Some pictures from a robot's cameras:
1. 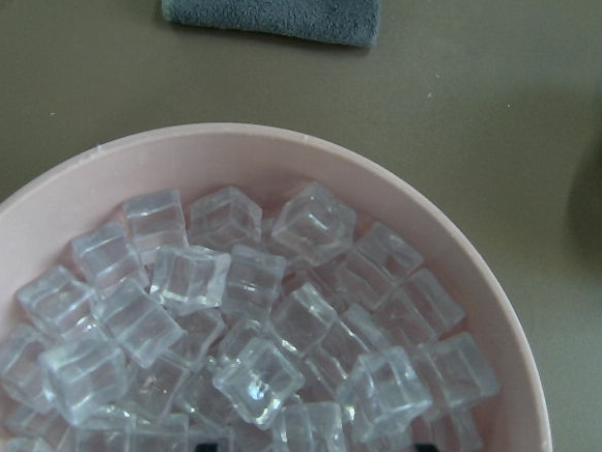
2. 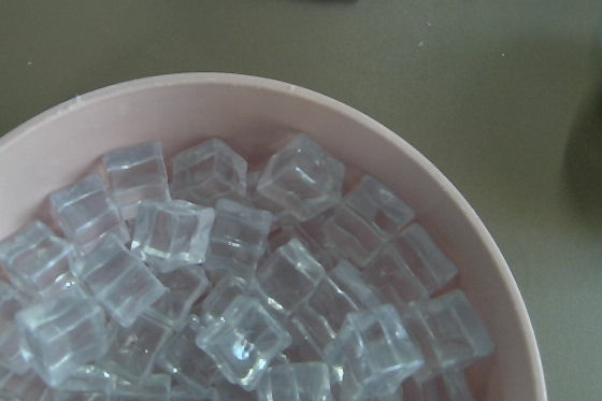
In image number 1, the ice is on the left.
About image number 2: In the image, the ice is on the left.
